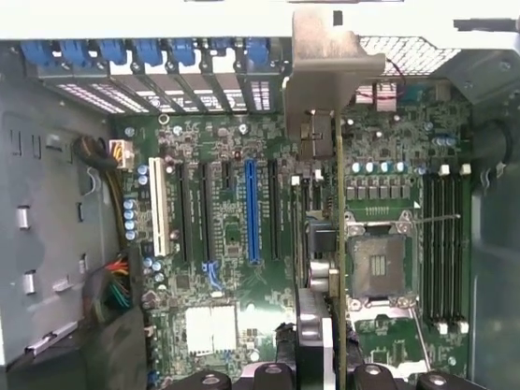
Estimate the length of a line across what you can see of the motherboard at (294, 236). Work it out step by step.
Real size ≈ 31.3 cm
Opposite edges: (130, 243), (468, 229)
Apparent size = sqrt((468 - 130)^2 + (243 - 229)^2) = 338 px
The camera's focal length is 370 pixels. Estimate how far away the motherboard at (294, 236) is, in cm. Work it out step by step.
Distance from the camera = focal length * real size / apparent size = 370 * 31.3 / 338 = 34.3 cm
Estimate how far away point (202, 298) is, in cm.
33.8
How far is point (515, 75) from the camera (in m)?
0.227
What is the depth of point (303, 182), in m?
0.326
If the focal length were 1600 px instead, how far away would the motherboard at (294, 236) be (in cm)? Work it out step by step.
Distance from the camera = focal length * real size / apparent size = 1600 * 31.3 / 338 = 148.2 cm
